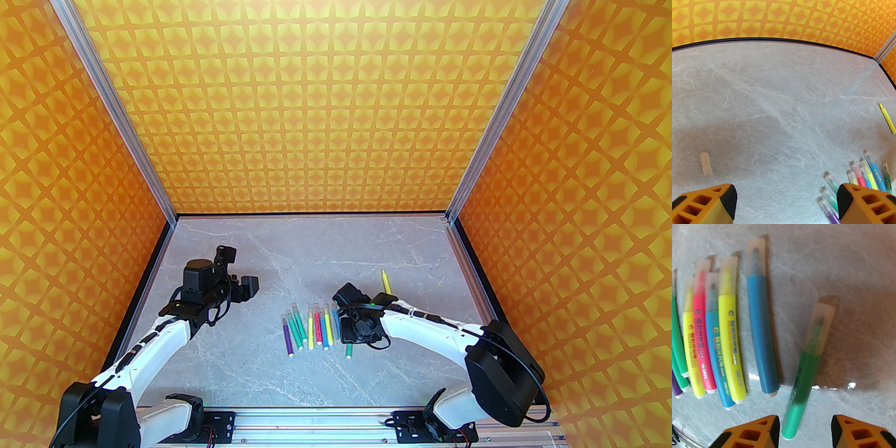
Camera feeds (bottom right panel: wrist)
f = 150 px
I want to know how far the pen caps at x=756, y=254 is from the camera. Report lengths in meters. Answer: Roughly 0.103 m.
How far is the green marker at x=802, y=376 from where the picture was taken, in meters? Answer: I'd say 0.111 m.
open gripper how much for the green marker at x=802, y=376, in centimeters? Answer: Best guess: 1.4 cm.
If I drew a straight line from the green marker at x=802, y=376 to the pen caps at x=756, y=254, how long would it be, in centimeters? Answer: Just about 10.9 cm.
